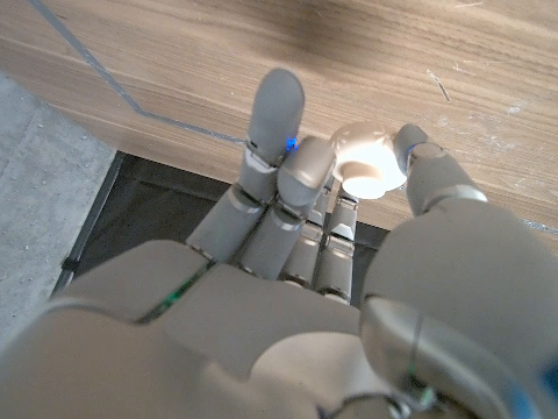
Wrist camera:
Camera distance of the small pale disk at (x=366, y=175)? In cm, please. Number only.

13.0

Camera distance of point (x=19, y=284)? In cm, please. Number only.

58.9

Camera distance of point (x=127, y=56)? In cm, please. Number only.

30.7

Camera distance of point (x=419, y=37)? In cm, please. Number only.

16.5

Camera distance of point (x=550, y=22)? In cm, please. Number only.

12.7

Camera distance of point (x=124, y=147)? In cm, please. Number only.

64.7

